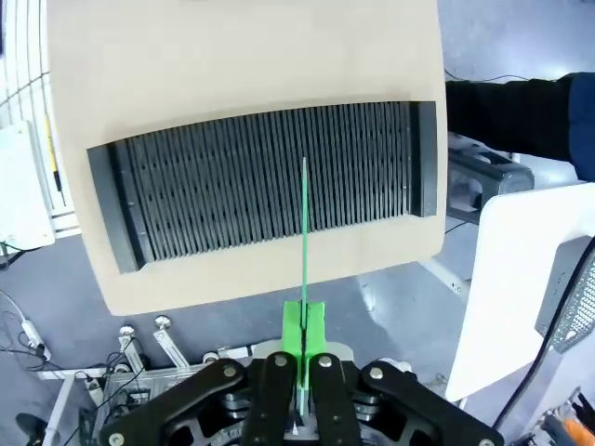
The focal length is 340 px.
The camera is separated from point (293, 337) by 0.124 meters.
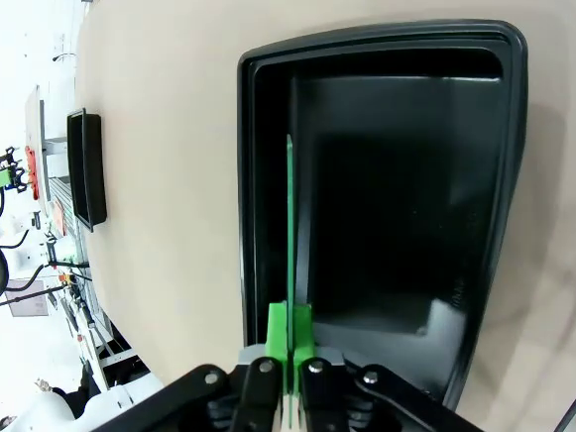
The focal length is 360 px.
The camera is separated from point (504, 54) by 0.086 meters.
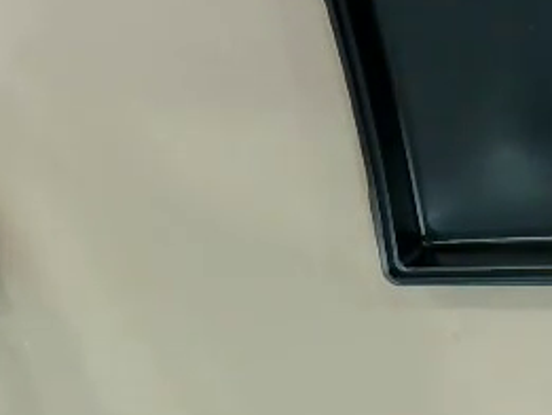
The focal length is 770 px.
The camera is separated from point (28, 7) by 0.508 meters.
